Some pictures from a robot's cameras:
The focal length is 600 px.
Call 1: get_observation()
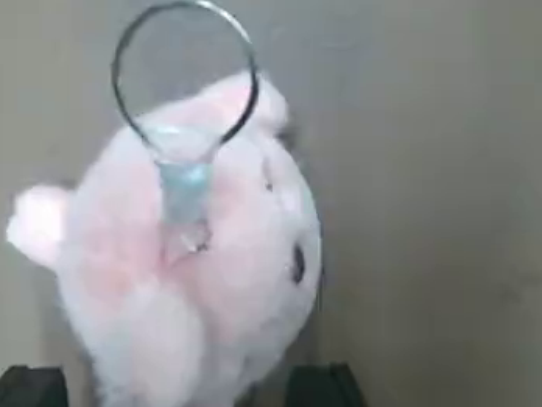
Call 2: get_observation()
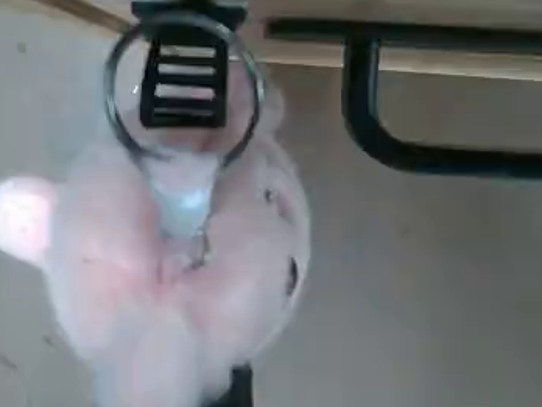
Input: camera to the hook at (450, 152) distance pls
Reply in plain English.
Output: The depth is 149 millimeters.
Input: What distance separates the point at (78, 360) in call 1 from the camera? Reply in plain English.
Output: It's about 206 millimeters away.
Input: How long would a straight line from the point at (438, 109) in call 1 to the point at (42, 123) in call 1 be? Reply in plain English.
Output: Somewhere around 139 millimeters.
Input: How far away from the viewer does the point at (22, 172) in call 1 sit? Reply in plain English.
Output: Roughly 209 millimeters.
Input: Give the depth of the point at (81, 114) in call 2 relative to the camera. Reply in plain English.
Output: Roughly 388 millimeters.
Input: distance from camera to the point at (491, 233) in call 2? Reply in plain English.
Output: Maybe 420 millimeters.
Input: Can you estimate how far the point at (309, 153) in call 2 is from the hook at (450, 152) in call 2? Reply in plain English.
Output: My estimate is 253 millimeters.
